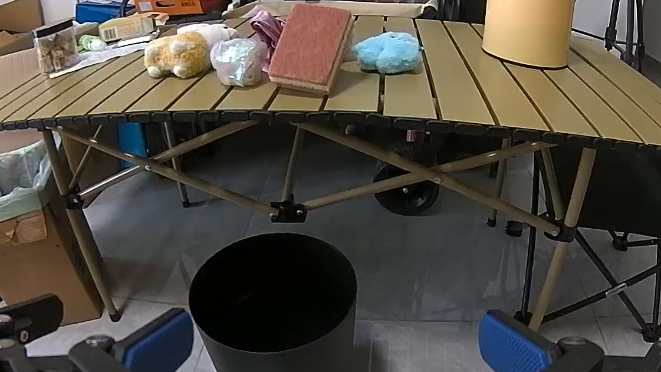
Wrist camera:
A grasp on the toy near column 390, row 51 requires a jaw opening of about 8.3 centimeters.
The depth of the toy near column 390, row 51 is 52.2 centimeters.
